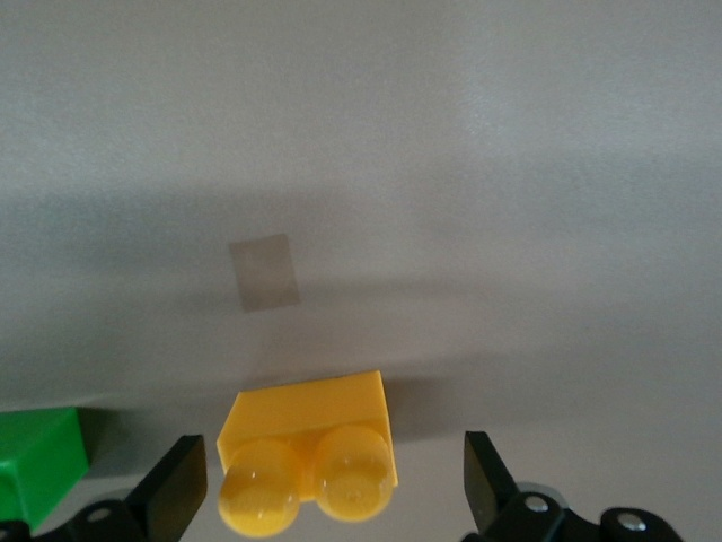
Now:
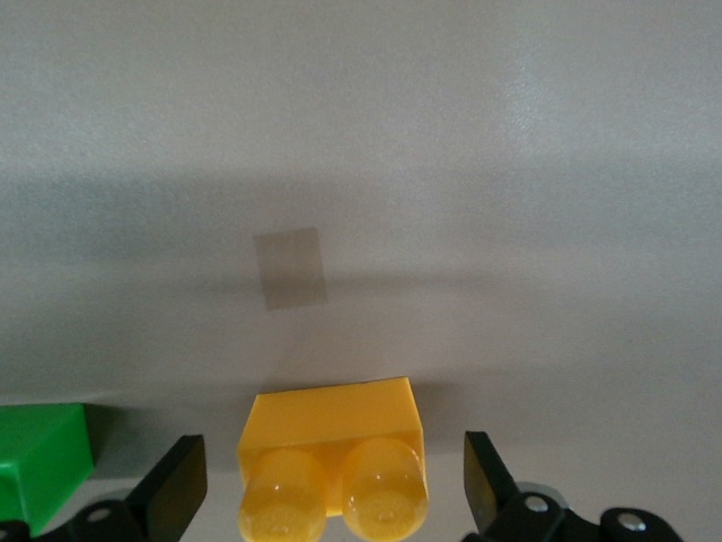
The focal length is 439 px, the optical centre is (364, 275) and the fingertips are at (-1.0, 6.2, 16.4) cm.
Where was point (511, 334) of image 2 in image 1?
[475, 326]
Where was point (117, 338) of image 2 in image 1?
[106, 344]
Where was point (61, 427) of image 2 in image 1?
[56, 430]
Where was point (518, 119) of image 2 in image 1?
[467, 125]
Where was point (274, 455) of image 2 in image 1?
[252, 445]
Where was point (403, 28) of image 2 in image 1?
[356, 47]
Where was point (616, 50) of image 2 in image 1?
[555, 58]
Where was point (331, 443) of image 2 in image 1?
[305, 432]
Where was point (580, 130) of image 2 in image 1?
[526, 133]
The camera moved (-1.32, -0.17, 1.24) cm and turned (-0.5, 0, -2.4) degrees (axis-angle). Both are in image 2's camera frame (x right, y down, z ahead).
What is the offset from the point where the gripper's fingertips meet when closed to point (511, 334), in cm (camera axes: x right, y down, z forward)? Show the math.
Match in image 1: (475, 326)
Lens distortion: small
With the camera's turn undone = (475, 326) rotated by (0.5, 0, 2.4) degrees = (473, 327)
Disparity in x = 473 - 511 = -38 px
Pixels from centre = 473 - 364 = 109 px
Depth = (focal length * move right - pixels from centre * move ahead) / disparity = (439 * (-1.32) - 109 * 1.24) / (-38) = (-579.48 - 135.16) / (-38) = -714.64 / (-38) = 18.8 cm
Right of the camera = (x - centre x) * depth / focal length = (511 - 364) * 18.8 / 439 = 6.3 cm
Down from the camera = (y - centre y) * depth / focal length = (334 - 275) * 18.8 / 439 = 2.5 cm
Offset = (right, down, depth) - fingertips = (6.3, 2.5, 18.8) - (-1.0, 6.2, 16.4) = (7.3, -3.7, 2.4) cm
Would closing now pinch that exact spot? no
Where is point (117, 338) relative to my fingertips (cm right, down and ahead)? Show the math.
Match in image 1: (106, 344)
Lens distortion: small, but the parallax is too slight for a reliable depth
Depth: about 17.2 cm
Right of the camera = (x - centre x) * depth / focal length = (117 - 364) * 17.2 / 439 = -9.7 cm
Down from the camera = (y - centre y) * depth / focal length = (338 - 275) * 17.2 / 439 = 2.5 cm
Offset = (right, down, depth) - fingertips = (-9.7, 2.5, 17.2) - (-1.0, 6.2, 16.4) = (-8.7, -3.7, 0.8) cm
Would closing now pinch that exact spot? no
